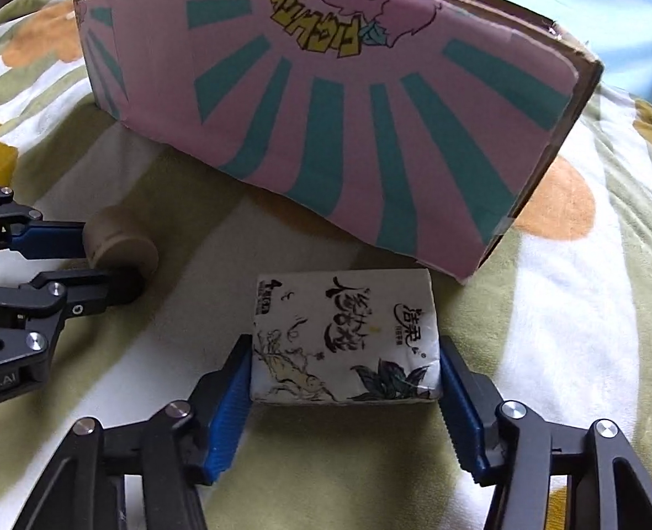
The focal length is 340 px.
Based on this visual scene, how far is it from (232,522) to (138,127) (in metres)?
0.223

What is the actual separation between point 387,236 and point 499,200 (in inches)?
1.89

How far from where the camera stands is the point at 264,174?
0.493 feet

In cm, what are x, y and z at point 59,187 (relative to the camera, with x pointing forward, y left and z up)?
(17.2, 18.1, 5.1)

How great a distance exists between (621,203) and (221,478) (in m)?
0.292

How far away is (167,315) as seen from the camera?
0.437 feet

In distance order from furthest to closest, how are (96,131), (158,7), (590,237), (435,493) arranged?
1. (96,131)
2. (590,237)
3. (158,7)
4. (435,493)

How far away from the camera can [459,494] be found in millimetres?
87

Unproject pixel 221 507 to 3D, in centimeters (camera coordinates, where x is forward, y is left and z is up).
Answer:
(8.8, 3.6, -8.1)

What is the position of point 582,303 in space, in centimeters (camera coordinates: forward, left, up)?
(12.5, -11.9, -1.9)

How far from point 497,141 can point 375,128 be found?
41 mm

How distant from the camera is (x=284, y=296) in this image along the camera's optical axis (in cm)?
11.4

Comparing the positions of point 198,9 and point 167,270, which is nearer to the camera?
point 198,9

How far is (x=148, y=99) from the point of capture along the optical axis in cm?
16.1

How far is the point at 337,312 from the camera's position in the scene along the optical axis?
11.0cm

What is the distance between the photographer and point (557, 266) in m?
0.141

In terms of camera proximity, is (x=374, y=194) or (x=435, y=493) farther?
(x=374, y=194)

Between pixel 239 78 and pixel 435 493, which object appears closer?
pixel 435 493

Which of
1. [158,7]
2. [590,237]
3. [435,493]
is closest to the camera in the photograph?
[435,493]

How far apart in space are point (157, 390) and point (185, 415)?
0.172 ft

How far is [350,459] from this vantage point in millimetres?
100

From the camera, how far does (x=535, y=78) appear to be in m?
0.068

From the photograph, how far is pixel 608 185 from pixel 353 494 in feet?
0.876
